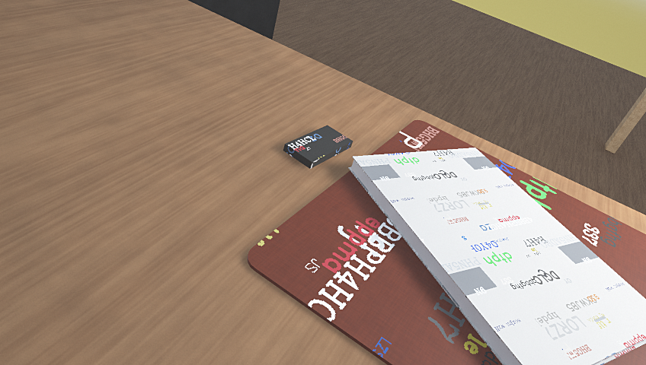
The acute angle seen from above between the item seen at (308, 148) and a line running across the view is 52°.
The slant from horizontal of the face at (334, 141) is 0°.
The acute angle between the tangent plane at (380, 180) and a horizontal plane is 0°.
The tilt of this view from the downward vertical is 55°.
